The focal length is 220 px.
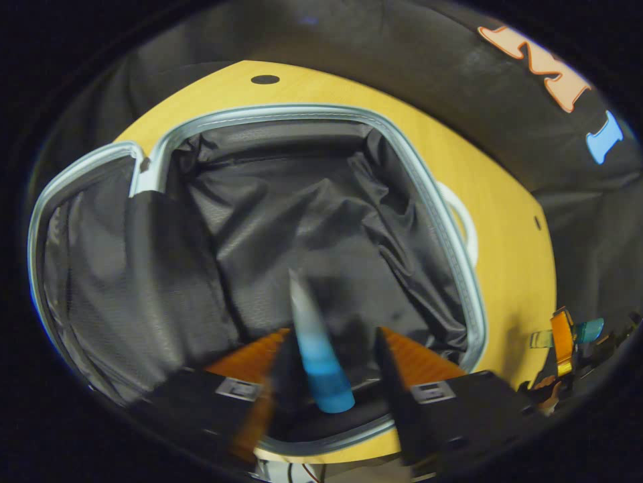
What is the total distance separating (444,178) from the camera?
0.315 m

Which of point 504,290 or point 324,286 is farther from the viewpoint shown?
point 504,290

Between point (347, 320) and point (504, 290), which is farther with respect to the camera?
point (504, 290)

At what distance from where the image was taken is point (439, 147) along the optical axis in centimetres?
34.9

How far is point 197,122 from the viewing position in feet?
0.427

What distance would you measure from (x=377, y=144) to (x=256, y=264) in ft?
0.619

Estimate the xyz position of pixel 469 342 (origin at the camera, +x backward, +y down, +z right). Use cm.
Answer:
(-14.7, 11.0, 13.9)

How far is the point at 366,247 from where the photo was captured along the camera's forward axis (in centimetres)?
20.6

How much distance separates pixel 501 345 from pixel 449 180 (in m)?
0.381

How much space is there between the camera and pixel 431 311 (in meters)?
0.179

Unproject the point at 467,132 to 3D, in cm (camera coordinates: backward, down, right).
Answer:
(-39.3, -32.9, 37.2)

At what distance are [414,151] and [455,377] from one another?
214mm

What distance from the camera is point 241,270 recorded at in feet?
0.560

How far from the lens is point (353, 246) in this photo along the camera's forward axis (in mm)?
204

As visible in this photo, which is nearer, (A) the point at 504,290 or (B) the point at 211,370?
(B) the point at 211,370

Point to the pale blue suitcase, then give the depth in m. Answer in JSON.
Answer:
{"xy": [435, 201], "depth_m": 0.173}

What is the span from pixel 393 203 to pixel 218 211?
0.172 m

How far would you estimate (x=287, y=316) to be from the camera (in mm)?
170
